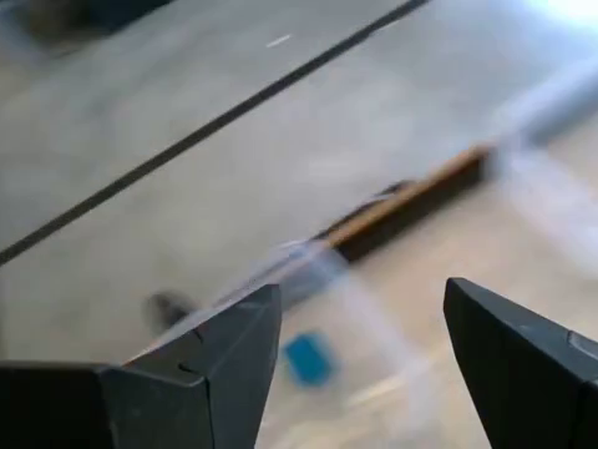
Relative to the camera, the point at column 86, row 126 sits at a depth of 167cm.
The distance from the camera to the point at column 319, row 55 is 146cm.
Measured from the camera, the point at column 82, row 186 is 149cm away.
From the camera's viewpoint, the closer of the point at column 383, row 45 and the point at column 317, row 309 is the point at column 317, row 309.
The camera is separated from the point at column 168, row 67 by 170cm.
